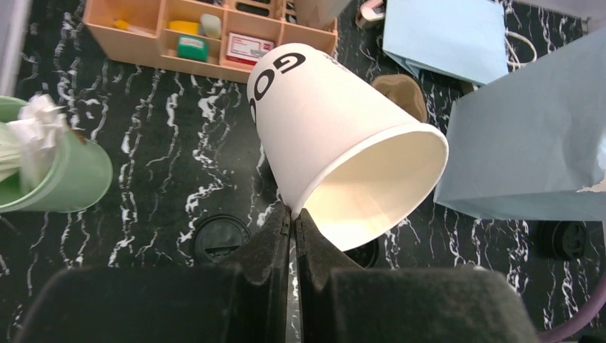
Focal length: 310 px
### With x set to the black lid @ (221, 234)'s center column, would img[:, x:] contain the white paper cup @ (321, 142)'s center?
yes

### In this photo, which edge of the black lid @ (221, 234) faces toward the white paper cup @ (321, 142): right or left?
right

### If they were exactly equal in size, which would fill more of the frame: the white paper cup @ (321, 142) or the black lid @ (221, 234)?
the white paper cup

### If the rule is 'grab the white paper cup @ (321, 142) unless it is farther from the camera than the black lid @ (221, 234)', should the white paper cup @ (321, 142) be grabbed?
yes

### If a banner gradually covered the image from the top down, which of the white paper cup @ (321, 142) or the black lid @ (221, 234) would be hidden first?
the white paper cup

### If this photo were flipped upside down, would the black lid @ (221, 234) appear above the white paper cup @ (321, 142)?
yes

